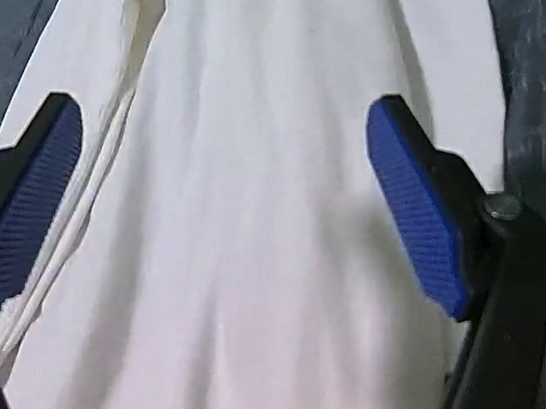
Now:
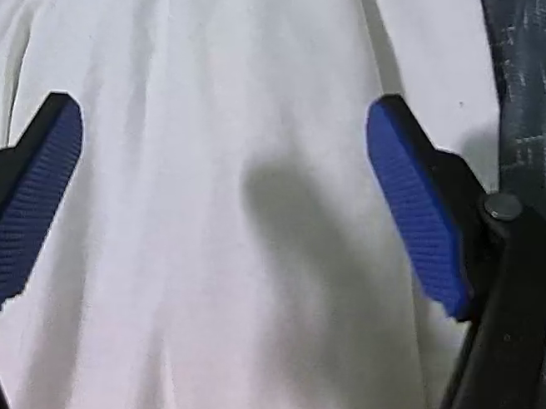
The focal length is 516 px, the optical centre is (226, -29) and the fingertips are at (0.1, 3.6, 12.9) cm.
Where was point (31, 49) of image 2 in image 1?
[92, 60]
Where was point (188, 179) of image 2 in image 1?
[240, 170]
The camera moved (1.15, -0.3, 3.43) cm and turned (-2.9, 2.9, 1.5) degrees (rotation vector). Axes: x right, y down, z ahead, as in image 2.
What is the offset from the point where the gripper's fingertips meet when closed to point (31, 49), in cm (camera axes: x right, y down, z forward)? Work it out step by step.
Match in image 1: (92, 60)
Lens distortion: too large to triangulate
Depth by eye ≈ 33.9 cm
Right of the camera ≈ -13.7 cm
Down from the camera ≈ 5.5 cm
Offset = (right, down, depth) − fingertips = (-13.7, 5.5, 33.9) − (0.1, 3.6, 12.9) = (-13.8, 1.9, 21.0) cm
Would the fingertips close on that exact spot? no
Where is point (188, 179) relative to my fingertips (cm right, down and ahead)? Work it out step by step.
Match in image 1: (240, 170)
Lens distortion: large, but it has little effect on this depth
With the camera's turn undone = (240, 170) rotated by (2.9, -2.9, -1.5) degrees = (219, 140)
Disparity in y = 140 − 179 = -39 px
Pixels from centre = 140 − (-29) = 169 px
Depth = (focal length × move down − pixels from centre × move ahead) / disparity = (516 × (-0.3) − 169 × 3.43) / (-39) = (-154.8 − 579.67) / (-39) = -734.47 / (-39) = 18.8 cm
Right of the camera ≈ -1.5 cm
Down from the camera ≈ 8.1 cm
Offset = (right, down, depth) − fingertips = (-1.5, 8.1, 18.8) − (0.1, 3.6, 12.9) = (-1.6, 4.5, 5.9) cm
Would the fingertips close on that exact spot? no
